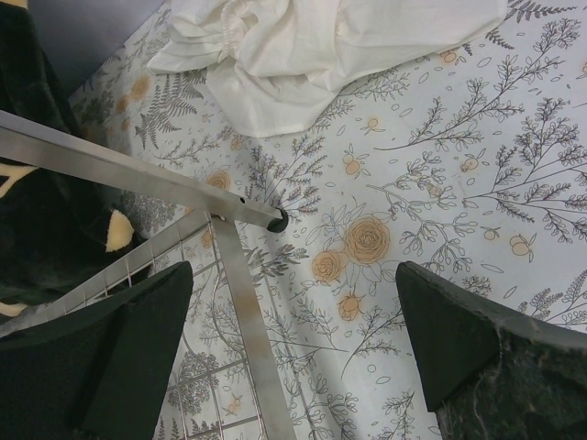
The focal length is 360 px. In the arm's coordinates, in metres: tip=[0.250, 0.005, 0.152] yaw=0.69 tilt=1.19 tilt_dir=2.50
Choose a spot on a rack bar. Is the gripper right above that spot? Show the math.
Rack bar: pixel (29, 142)
Going straight down, the gripper lands at: (396, 289)
Error right in the picture ≈ -0.099 m
Error up in the picture ≈ 0.056 m
Picture right, in the arm's axes = (cos(yaw), sin(yaw)) = (cos(0.69), sin(0.69)) = (0.771, 0.637)
Picture up, in the arm's axes = (-sin(yaw), cos(yaw)) = (-0.637, 0.771)
Move = error right × picture right + error up × picture up = -0.099 × (0.771, 0.637) + 0.056 × (-0.637, 0.771) = (-0.112, -0.020) m
Target = tip + move = (0.250, 0.005) + (-0.112, -0.020) = (0.138, -0.015) m
Length of the move = √((-0.112)² + (-0.020)²) = 0.114 m
Lined up (within 0.02 m)? 0.114 ≥ 0.02, so no
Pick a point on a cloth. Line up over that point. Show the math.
Cloth: pixel (280, 59)
Going straight down, the gripper lands at: (396, 289)
Error right in the picture ≈ -0.083 m
Error up in the picture ≈ 0.214 m
Picture right, in the arm's axes = (cos(yaw), sin(yaw)) = (cos(0.69), sin(0.69)) = (0.771, 0.637)
Picture up, in the arm's axes = (-sin(yaw), cos(yaw)) = (-0.637, 0.771)
Move = error right × picture right + error up × picture up = -0.083 × (0.771, 0.637) + 0.214 × (-0.637, 0.771) = (-0.200, 0.112) m
Target = tip + move = (0.250, 0.005) + (-0.200, 0.112) = (0.050, 0.117) m
Length of the move = √((-0.200)² + 0.112²) = 0.229 m
Already lined up (within 0.02 m)? 0.229 ≥ 0.02, so no
